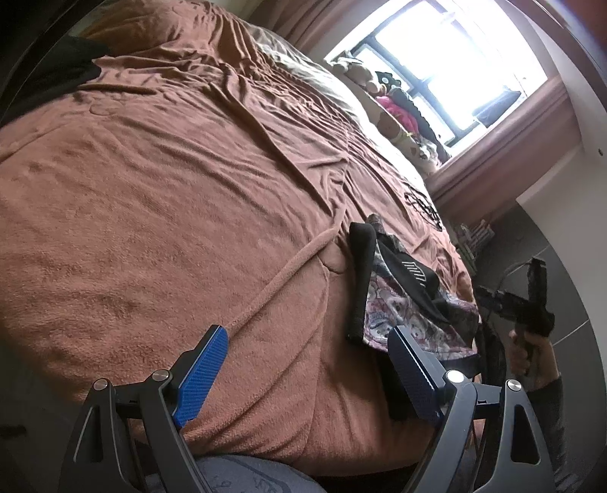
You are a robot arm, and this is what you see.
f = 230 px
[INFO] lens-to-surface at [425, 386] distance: 7.0 cm.
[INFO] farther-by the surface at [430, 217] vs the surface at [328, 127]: 18.5 cm.
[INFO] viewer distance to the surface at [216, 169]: 24.1 cm.
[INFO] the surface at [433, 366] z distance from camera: 7.7 cm.
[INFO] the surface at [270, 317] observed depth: 18.7 cm.
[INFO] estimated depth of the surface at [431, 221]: 81.0 cm.
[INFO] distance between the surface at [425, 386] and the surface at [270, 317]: 13.9 cm.
